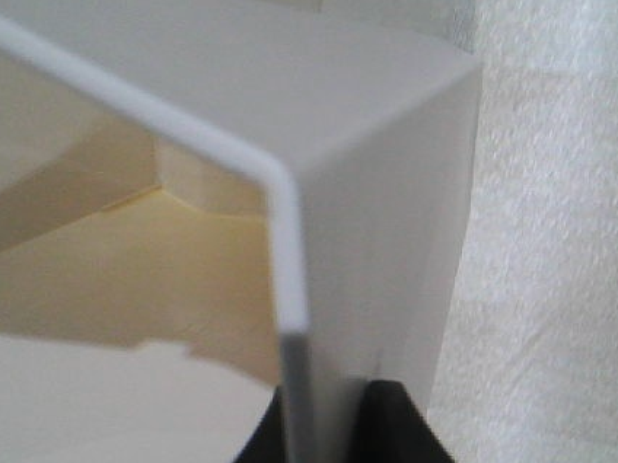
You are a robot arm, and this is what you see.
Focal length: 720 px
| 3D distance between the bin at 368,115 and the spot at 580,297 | 0.639 m. |
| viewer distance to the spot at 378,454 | 0.089 m. |
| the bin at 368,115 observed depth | 0.090 m. |
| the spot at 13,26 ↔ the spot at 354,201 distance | 0.040 m. |
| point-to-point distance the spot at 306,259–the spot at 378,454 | 0.033 m. |
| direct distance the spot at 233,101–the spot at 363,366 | 0.052 m. |
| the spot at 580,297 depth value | 0.673 m. |
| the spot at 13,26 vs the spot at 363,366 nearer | The spot at 13,26. |
